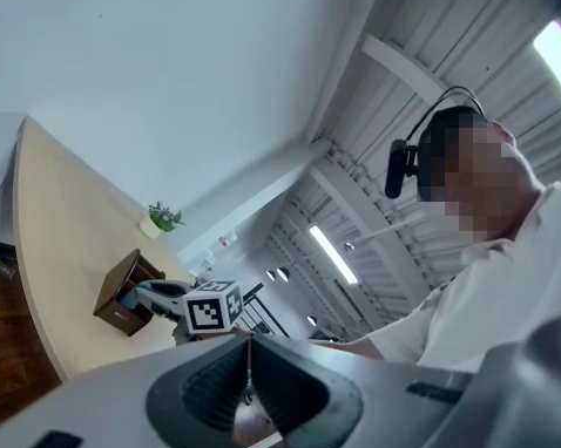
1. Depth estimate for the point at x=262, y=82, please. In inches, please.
Estimated at 39.0 in.
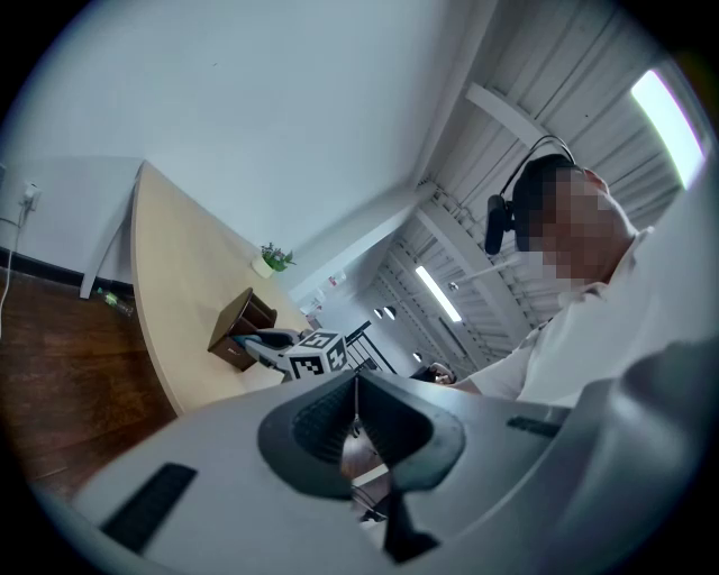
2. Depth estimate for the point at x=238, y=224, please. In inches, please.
Estimated at 34.8 in.
